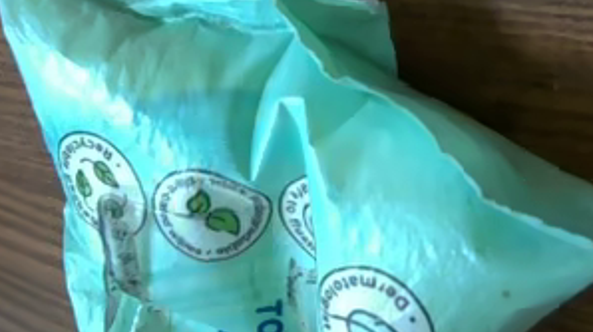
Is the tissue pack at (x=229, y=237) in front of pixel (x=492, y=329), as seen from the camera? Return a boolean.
False

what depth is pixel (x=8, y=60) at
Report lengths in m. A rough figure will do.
0.13 m

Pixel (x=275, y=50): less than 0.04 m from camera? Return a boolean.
False

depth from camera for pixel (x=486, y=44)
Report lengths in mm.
78 mm

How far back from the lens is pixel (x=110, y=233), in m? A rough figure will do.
0.09 m

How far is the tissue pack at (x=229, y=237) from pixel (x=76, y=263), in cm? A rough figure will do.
3 cm

